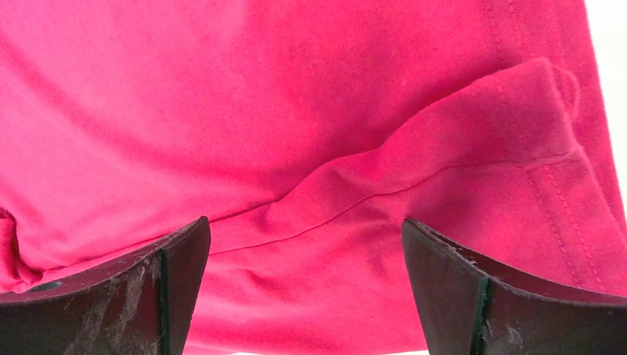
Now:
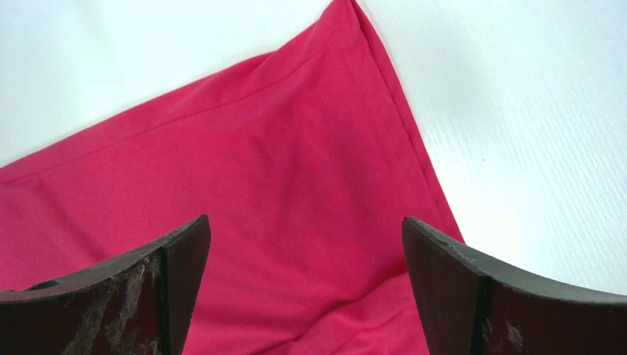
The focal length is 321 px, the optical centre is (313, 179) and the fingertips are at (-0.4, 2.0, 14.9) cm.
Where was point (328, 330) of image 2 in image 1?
[323, 193]
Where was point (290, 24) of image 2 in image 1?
out of view
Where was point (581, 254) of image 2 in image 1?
out of view
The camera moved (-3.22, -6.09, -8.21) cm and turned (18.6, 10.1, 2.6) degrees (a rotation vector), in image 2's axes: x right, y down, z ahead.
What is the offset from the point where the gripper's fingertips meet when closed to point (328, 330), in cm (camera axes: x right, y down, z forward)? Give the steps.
In image 1: (323, 193)
Lens distortion: small
Without the rotation = (323, 193) rotated by (-18.6, -10.1, -2.6) degrees = (267, 305)
Parallax in x = 267 - 328 = -61 px
Pixels from centre = 267 - 313 = -46 px
Depth = (focal length * move right - pixels from centre * move ahead) / parallax = (321 * (-3.22) - (-46) * (-8.21)) / (-61) = (-1033.62 - 377.66) / (-61) = -1411.28 / (-61) = 23.1 cm
Right of the camera = (x - centre x) * depth / focal length = (328 - 313) * 23.1 / 321 = 1.1 cm
Down from the camera = (y - centre y) * depth / focal length = (330 - 179) * 23.1 / 321 = 10.9 cm
Offset = (right, down, depth) - fingertips = (1.1, 10.9, 23.1) - (-0.4, 2.0, 14.9) = (1.5, 8.9, 8.2) cm
Would closing now pinch that exact spot? no
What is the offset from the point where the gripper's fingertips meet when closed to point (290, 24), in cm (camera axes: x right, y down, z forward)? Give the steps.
In image 1: out of view, so can't triangulate
Depth by eye ~ 24.0 cm
Right of the camera = (x - centre x) * depth / focal length = (290 - 313) * 24.0 / 321 = -1.7 cm
Down from the camera = (y - centre y) * depth / focal length = (24 - 179) * 24.0 / 321 = -11.6 cm
Offset = (right, down, depth) - fingertips = (-1.7, -11.6, 24.0) - (-0.4, 2.0, 14.9) = (-1.3, -13.6, 9.1) cm
Would closing now pinch that exact spot? no
